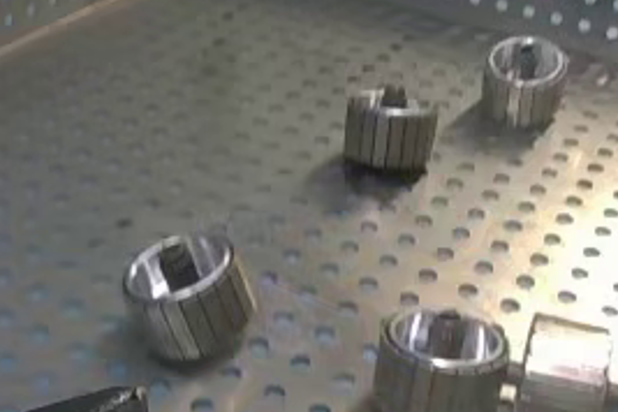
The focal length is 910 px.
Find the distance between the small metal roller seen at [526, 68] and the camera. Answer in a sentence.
The z-distance from the camera to the small metal roller seen at [526, 68] is 37.2 centimetres.
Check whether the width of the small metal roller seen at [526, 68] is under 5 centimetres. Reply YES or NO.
YES
